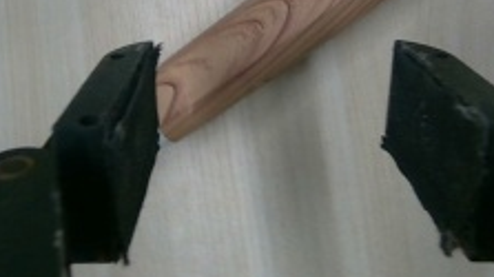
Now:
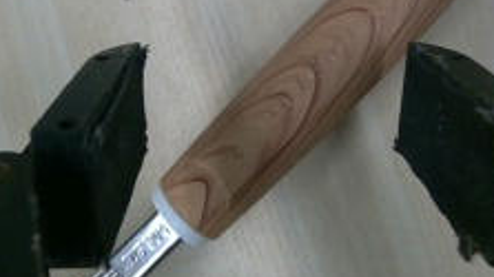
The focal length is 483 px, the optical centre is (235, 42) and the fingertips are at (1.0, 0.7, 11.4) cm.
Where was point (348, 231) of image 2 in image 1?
[294, 164]
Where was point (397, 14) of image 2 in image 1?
out of view
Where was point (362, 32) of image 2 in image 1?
out of view
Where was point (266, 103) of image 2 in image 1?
[241, 26]
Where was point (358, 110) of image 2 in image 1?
[319, 51]
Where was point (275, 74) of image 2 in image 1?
[253, 4]
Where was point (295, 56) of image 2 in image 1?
out of view
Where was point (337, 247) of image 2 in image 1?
[281, 177]
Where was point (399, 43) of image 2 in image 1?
out of view
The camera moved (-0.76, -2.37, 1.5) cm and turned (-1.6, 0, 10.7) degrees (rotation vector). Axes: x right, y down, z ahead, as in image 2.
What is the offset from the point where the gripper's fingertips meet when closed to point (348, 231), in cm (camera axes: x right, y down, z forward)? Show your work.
Match in image 1: (294, 164)
Lens distortion: small
Corrected for the turn = (294, 164) rotated by (1.6, 0, -10.7) degrees = (314, 137)
Shift in y = 137 - 231 = -94 px
Pixels from centre = 137 - 42 = 95 px
Depth = (focal length · move down - pixels from centre · move ahead) / shift = (483 · (-2.37) - 95 · 1.5) / (-94) = (-1144.71 - 142.5) / (-94) = -1287.21 / (-94) = 13.7 cm
Right of the camera = (x - centre x) · depth / focal length = (348 - 235) · 13.7 / 483 = 3.2 cm
Down from the camera = (y - centre y) · depth / focal length = (231 - 42) · 13.7 / 483 = 5.4 cm
From the fingertips = (right, down, depth) - fingertips = (3.2, 5.4, 13.7) - (1.0, 0.7, 11.4) = (2.2, 4.7, 2.3) cm
Would the fingertips close on that exact spot? no
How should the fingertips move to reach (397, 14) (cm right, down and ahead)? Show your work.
Match in image 1: out of view, so can't triangulate
Depth by eye ≈ 12.2 cm
Right of the camera = (x - centre x) · depth / focal length = (397 - 235) · 12.2 / 483 = 4.1 cm
Down from the camera = (y - centre y) · depth / focal length = (14 - 42) · 12.2 / 483 = -0.7 cm
From the fingertips = (right, down, depth) - fingertips = (4.1, -0.7, 12.2) - (1.0, 0.7, 11.4) = (3.1, -1.4, 0.8) cm
Would the fingertips close on that exact spot? maybe
